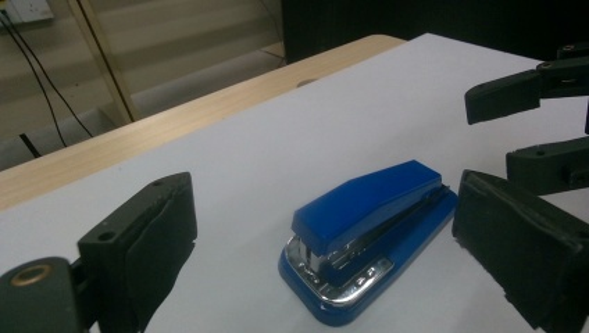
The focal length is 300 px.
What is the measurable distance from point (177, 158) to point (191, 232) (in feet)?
0.66

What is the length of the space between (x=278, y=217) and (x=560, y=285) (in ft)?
0.57

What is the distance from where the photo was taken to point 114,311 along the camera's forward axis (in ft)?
0.20

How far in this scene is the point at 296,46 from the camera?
54.35 inches

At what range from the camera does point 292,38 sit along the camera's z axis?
4.541 ft

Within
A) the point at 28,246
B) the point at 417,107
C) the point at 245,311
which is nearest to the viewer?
the point at 245,311

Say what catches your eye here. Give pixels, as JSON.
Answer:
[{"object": "blue stapler", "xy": [364, 236]}]

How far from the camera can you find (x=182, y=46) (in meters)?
1.35

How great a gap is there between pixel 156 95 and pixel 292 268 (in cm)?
143.8

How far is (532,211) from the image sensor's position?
68mm

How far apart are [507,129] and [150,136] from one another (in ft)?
1.24

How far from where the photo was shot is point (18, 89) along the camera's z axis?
3.193 ft

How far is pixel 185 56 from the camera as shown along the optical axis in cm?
137.6

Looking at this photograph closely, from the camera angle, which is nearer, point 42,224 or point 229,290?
point 229,290

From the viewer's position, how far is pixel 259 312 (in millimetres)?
169

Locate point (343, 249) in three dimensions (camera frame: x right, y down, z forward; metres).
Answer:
(0.027, 0.045, 0.166)

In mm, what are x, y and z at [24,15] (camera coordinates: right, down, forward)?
(-842, -470, 935)

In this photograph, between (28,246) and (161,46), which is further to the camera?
(161,46)
